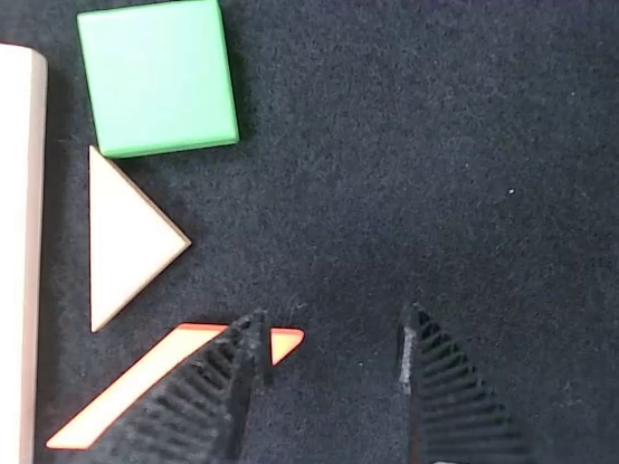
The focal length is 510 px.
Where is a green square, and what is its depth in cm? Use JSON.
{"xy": [154, 58], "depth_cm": 13.1}
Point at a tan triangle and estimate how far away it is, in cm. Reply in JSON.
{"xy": [136, 240], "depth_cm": 13.5}
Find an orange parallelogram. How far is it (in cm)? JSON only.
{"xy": [79, 433], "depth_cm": 14.0}
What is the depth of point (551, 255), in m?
0.15
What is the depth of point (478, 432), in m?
0.09
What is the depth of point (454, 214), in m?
0.15
